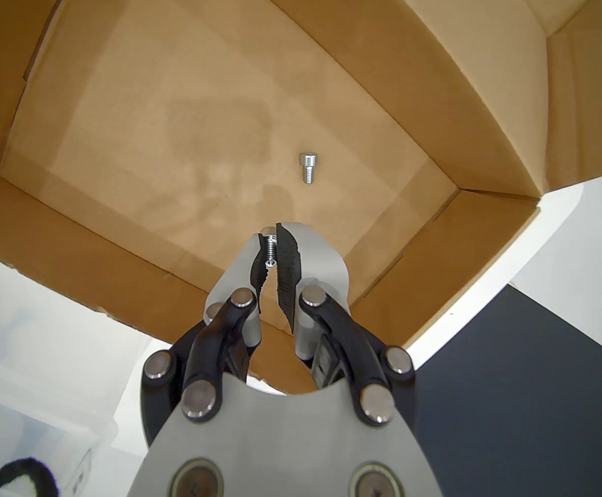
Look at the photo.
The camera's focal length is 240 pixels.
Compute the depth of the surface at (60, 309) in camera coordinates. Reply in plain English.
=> 7.7 in or so.
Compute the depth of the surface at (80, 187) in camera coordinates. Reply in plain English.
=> 6.2 in or so.
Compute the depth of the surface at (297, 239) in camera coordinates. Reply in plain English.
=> 4.4 in or so.
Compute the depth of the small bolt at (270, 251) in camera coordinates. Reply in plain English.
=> 5.0 in or so.
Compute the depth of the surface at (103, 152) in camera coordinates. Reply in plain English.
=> 5.9 in or so.
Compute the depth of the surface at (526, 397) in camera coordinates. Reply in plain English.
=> 23.8 in or so.
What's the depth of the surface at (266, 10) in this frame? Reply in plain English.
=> 5.3 in from the camera.
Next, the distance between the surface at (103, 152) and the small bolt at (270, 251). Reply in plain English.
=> Estimated: 5.5 in.
